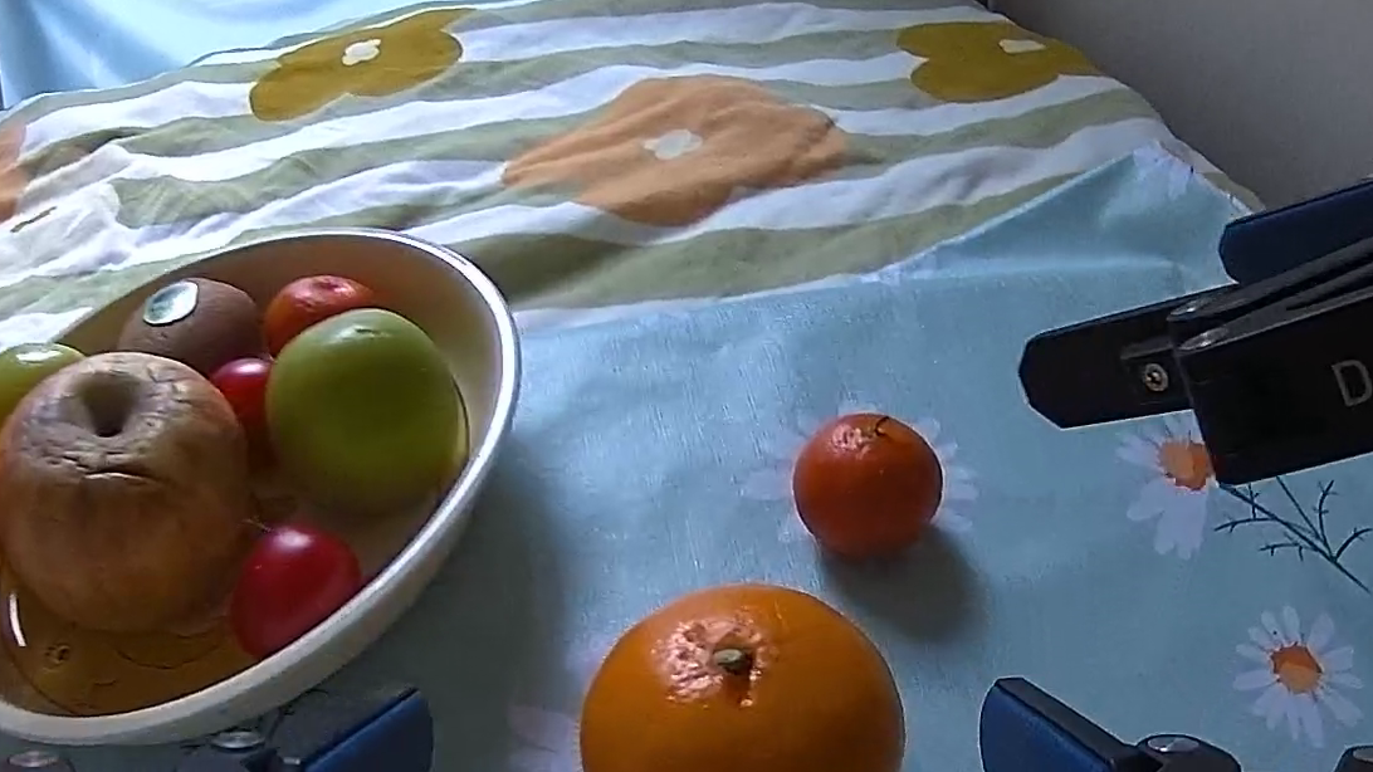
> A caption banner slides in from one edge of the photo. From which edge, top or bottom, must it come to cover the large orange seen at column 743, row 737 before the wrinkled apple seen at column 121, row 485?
bottom
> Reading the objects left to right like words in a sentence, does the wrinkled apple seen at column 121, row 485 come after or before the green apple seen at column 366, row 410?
before
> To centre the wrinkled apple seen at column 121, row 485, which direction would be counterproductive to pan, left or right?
right
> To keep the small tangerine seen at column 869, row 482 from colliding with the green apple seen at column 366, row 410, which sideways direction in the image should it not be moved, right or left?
left
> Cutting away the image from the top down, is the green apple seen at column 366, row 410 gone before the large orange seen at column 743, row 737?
yes
